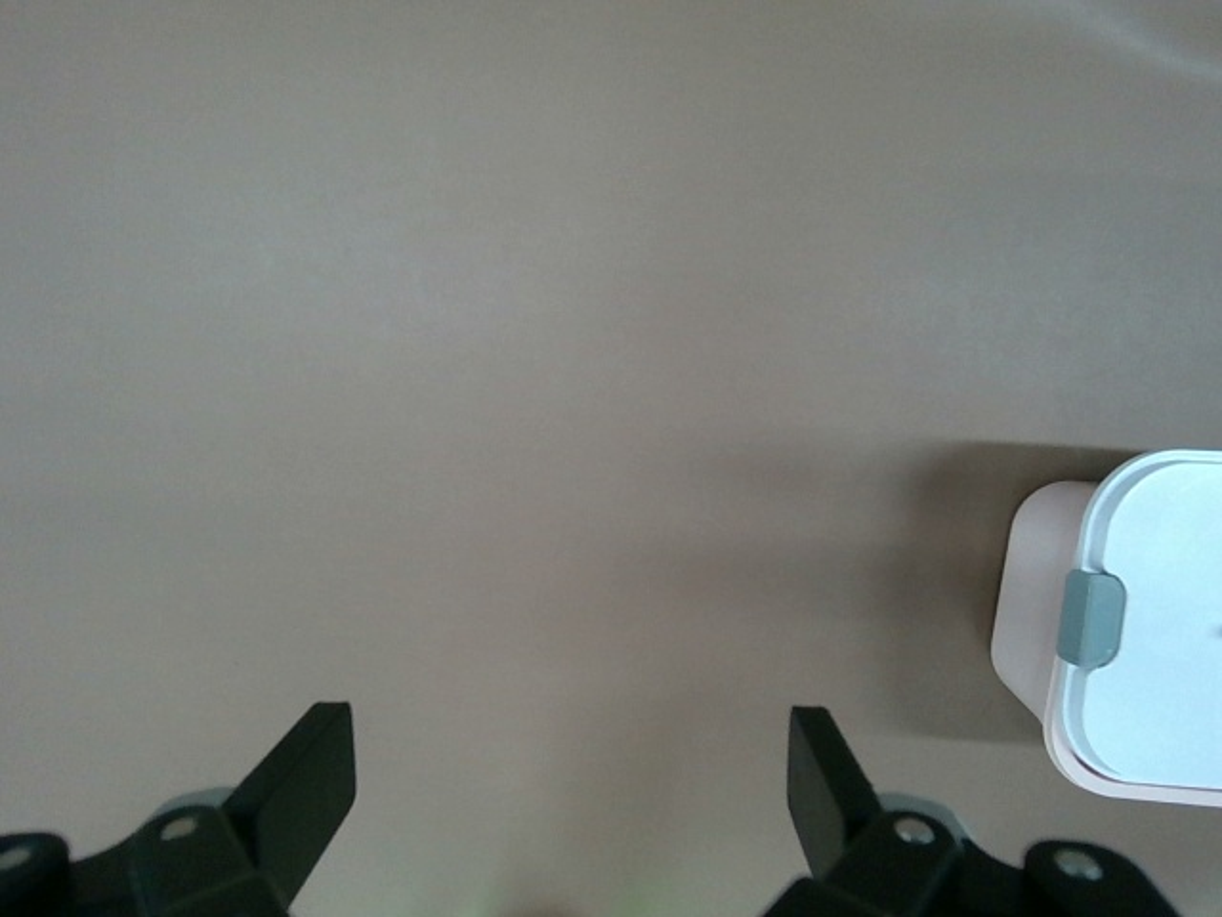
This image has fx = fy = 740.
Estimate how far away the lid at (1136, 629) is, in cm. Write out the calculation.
Physical size ~ 23.1 cm
Opposite edges: (1136, 459), (1136, 782)
Apparent size = 782 - 459 = 323 px
Depth = focal length * physical size / apparent size = 740 * 23.1 / 323 = 52.9 cm
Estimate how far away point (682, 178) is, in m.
0.605
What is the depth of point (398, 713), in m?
0.672
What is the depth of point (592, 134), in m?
0.598
